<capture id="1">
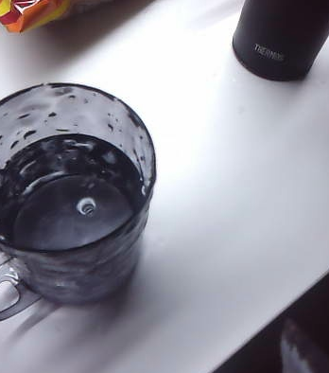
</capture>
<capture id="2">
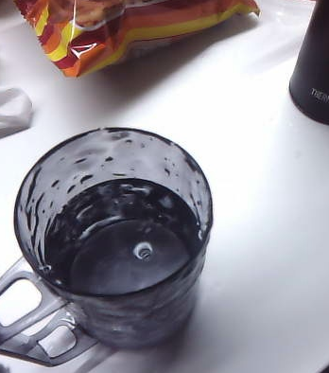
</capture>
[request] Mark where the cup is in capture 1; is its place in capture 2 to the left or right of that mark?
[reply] right
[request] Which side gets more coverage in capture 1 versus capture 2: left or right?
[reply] right
